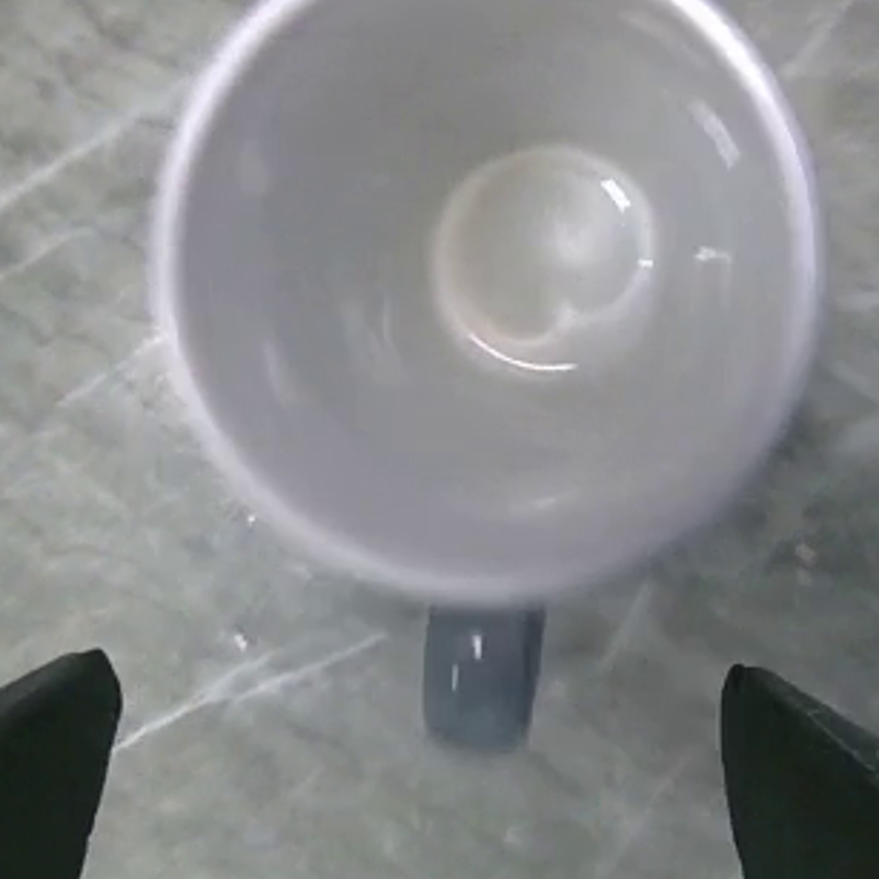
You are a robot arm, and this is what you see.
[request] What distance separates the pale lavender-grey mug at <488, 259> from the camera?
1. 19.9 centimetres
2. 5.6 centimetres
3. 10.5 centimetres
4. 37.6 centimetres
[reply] 1
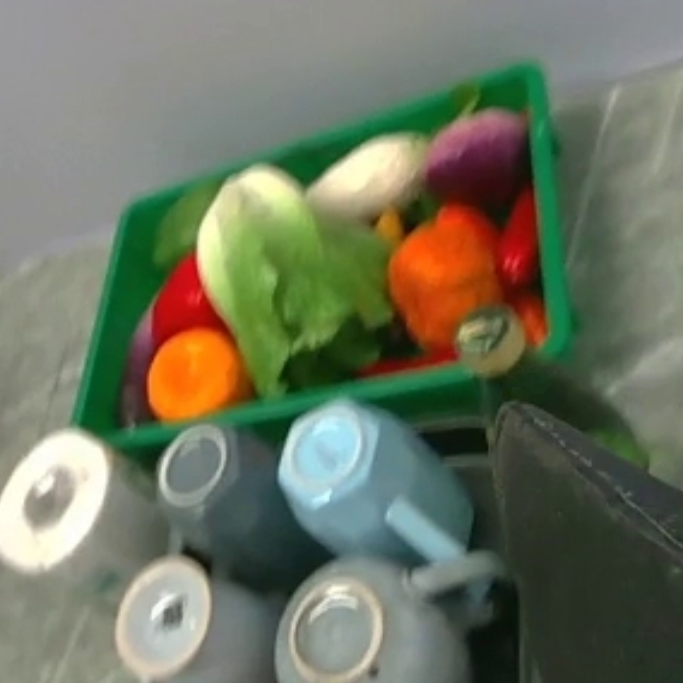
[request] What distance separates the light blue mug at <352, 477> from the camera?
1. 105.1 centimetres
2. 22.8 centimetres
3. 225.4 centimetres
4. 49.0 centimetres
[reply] 4
